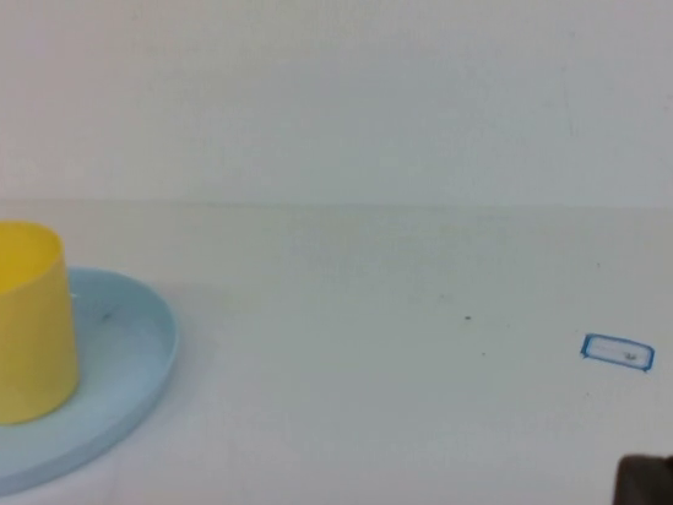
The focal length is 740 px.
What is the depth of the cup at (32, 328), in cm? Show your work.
Real size: about 10.1 cm
Edge pixels: (32, 223), (32, 419)
Size in the image = 419 - 223 = 196 px
Depth = focal length * real size / size in the image = 740 * 10.1 / 196 = 38.1 cm
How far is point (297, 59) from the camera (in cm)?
53.4
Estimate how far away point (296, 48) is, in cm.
52.9
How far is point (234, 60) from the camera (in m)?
0.536
